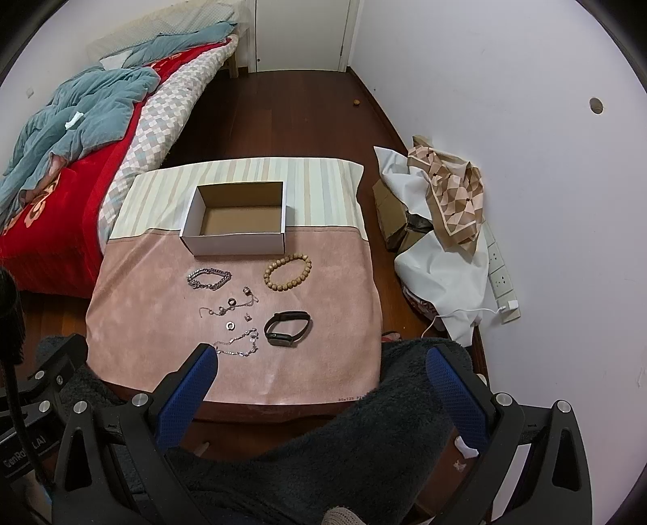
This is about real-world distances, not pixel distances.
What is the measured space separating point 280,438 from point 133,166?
37.01 inches

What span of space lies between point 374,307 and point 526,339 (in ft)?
1.90

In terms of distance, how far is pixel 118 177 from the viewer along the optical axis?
17.96 inches

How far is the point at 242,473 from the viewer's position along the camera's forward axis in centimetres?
25.5

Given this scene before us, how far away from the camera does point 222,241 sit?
392 mm

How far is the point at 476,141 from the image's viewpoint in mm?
685

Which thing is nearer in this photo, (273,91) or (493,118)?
(493,118)

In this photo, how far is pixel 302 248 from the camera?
46.0 centimetres

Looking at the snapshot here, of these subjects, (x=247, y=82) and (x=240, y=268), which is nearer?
(x=240, y=268)

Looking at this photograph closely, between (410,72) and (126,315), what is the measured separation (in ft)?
5.08

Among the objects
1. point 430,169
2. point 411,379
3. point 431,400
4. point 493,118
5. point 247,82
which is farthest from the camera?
point 247,82

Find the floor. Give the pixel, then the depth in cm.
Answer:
[283, 121], 133.2 cm

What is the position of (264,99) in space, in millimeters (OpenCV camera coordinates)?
(-418, -1281, 1459)

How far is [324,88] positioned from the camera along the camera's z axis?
161.4 centimetres

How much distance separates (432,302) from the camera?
0.72 m

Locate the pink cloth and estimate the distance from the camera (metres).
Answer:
(243, 364), 0.363 metres

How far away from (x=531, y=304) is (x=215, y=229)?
0.87 metres

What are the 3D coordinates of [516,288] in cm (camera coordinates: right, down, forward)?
(62.3, 4.7, 61.7)

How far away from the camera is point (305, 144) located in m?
1.25
